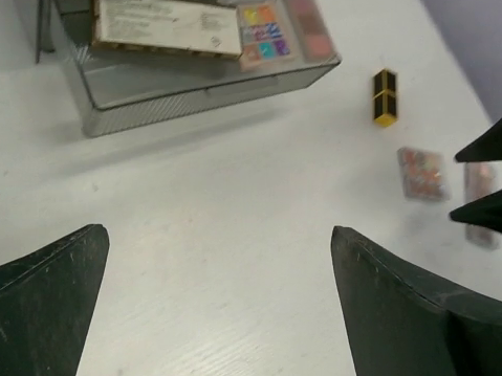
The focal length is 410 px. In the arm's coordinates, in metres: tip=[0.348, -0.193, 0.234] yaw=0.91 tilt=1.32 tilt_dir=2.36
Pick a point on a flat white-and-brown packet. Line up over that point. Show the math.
Flat white-and-brown packet: at (167, 21)
Where the gripper would land: (112, 305)
Error right in the image ≈ 0.001 m
Error up in the image ≈ 0.221 m
Image right, in the arm's axes = (cos(yaw), sin(yaw)) = (cos(0.91), sin(0.91)) = (0.614, 0.790)
Image up, in the arm's axes = (-sin(yaw), cos(yaw)) = (-0.790, 0.614)
Move = error right × image right + error up × image up = 0.001 × (0.614, 0.790) + 0.221 × (-0.790, 0.614) = (-0.174, 0.136) m
Goal = tip + move = (0.348, -0.193) + (-0.174, 0.136) = (0.174, -0.057) m
Distance to move = √((-0.174)² + 0.136²) = 0.221 m
Lined up to begin with (within 0.02 m)? 0.221 ≥ 0.02, so no
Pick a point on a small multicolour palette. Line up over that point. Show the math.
Small multicolour palette: at (266, 30)
Where the gripper would land: (112, 305)
Error right in the image ≈ 0.105 m
Error up in the image ≈ 0.265 m
Image right, in the arm's axes = (cos(yaw), sin(yaw)) = (cos(0.91), sin(0.91)) = (0.614, 0.790)
Image up, in the arm's axes = (-sin(yaw), cos(yaw)) = (-0.790, 0.614)
Move = error right × image right + error up × image up = 0.105 × (0.614, 0.790) + 0.265 × (-0.790, 0.614) = (-0.145, 0.246) m
Goal = tip + move = (0.348, -0.193) + (-0.145, 0.246) = (0.203, 0.053) m
Distance to move = √((-0.145)² + 0.246²) = 0.286 m
Lined up to begin with (within 0.02 m)? 0.286 ≥ 0.02, so no
